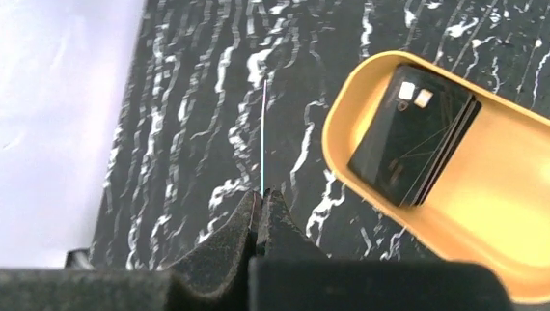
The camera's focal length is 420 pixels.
pixel <420, 139> range from camera (cm) ... 29.0
nearer the camera, pixel <313, 195> or pixel <215, 107> ... pixel <313, 195>
nearest pick (pixel <125, 131>, pixel <288, 202>) ... pixel <288, 202>
estimated depth of pixel <258, 89> (cm) ... 43.8
measured distance pixel <288, 202> to pixel <215, 107> (cm) ... 15.2
